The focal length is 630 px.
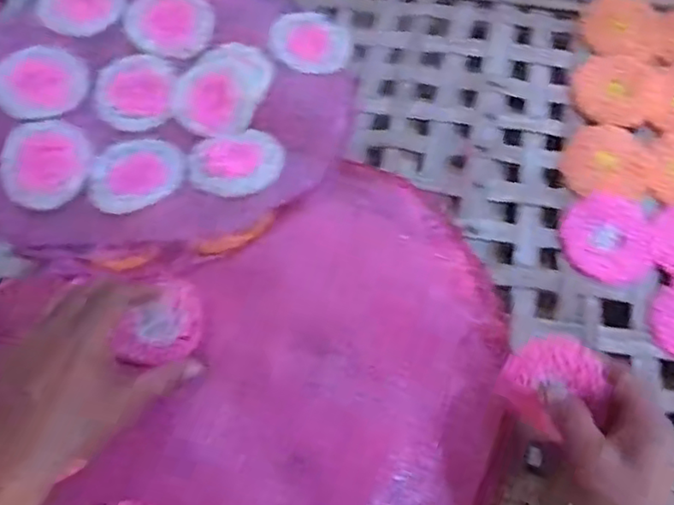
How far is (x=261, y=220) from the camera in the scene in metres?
0.525

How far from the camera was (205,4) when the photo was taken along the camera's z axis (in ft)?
2.081

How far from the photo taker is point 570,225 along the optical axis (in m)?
0.516

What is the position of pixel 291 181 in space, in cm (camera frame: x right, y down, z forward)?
(-3.5, -6.0, 54.4)

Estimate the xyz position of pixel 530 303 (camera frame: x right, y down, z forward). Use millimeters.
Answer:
(158, 41, 486)

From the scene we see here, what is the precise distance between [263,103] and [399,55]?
5.65 inches

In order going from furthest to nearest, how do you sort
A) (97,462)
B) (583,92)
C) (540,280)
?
(583,92) > (540,280) > (97,462)

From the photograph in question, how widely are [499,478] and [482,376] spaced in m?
0.074

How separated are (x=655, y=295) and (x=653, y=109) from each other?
0.604ft

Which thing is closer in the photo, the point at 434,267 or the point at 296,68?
the point at 434,267

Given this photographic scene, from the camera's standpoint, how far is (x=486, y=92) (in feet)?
1.923

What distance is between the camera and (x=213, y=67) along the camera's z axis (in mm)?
585

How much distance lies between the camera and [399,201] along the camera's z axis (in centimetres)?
53.6

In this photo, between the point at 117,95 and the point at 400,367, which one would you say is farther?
the point at 117,95

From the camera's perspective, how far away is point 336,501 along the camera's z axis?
1.402ft

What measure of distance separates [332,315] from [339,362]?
0.119ft

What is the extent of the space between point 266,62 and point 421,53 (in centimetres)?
14.9

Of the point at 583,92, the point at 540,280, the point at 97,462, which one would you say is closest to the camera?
the point at 97,462

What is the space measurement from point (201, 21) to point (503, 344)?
0.418m

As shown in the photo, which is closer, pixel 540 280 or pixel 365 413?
pixel 365 413

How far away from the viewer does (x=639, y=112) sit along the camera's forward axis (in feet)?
1.815

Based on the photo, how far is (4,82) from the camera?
60.0 centimetres

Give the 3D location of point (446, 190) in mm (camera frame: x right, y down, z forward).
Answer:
(100, -55, 548)
